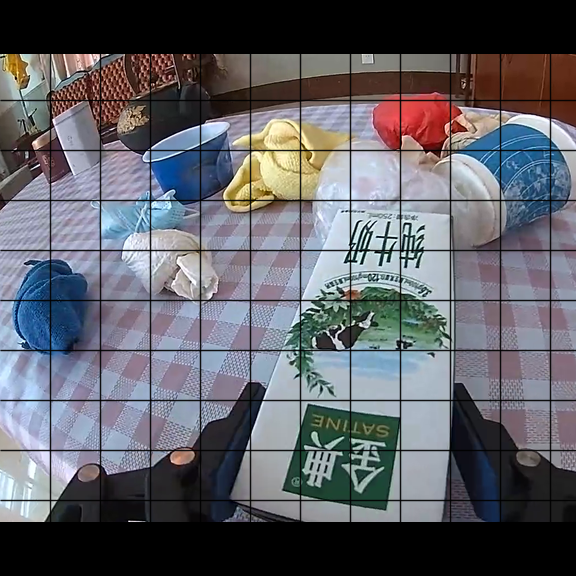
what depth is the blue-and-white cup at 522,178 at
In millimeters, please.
139mm

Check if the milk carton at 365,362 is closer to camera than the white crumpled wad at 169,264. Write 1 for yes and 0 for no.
1

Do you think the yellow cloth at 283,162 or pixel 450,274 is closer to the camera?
Pixel 450,274

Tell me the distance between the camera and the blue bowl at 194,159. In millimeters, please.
264mm

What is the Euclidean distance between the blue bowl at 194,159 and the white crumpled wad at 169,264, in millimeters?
126mm

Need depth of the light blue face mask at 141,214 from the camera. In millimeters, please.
242mm

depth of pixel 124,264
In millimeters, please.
246mm

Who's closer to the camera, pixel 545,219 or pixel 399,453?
Pixel 399,453

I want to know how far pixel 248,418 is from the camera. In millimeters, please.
93mm

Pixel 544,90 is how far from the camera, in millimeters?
950mm

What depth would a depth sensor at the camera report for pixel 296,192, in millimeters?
225mm

